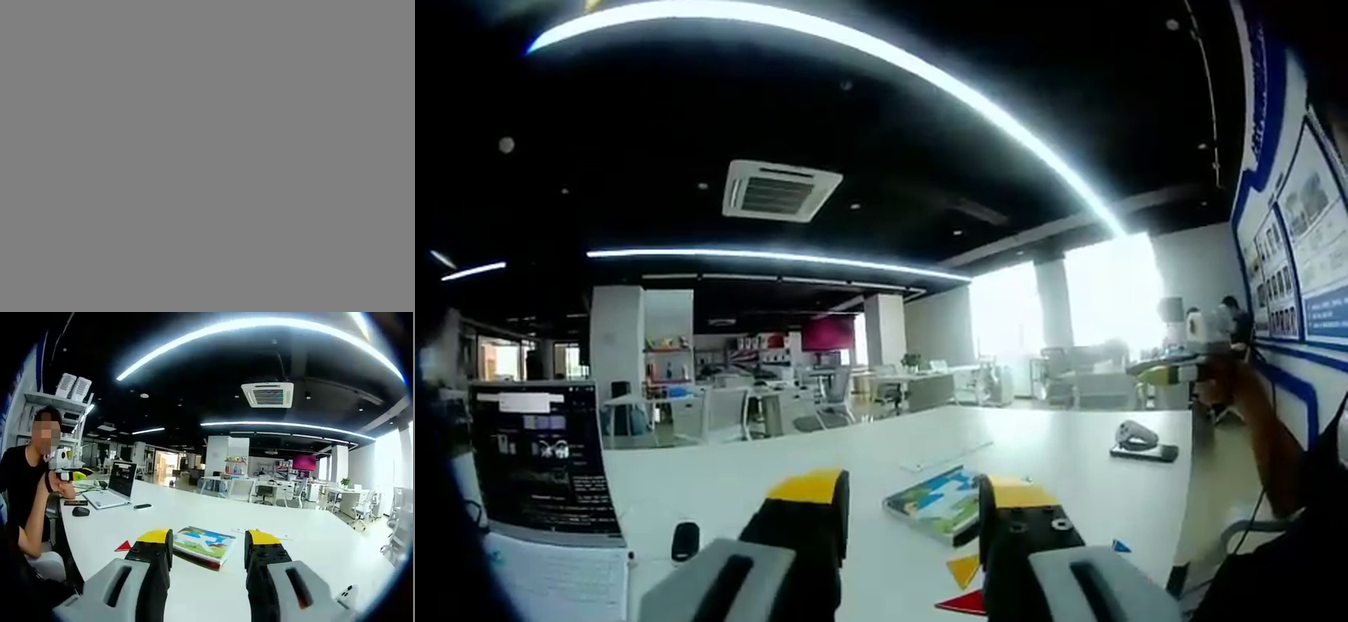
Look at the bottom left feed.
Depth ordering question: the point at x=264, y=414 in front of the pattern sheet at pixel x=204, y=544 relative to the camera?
No.
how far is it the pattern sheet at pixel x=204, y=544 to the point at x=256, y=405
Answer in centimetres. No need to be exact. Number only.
285
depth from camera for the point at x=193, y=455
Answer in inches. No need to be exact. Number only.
201
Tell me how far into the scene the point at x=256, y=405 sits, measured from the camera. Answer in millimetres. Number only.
2540
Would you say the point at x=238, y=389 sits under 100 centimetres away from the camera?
No.
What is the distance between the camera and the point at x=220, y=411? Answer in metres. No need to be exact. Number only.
3.28
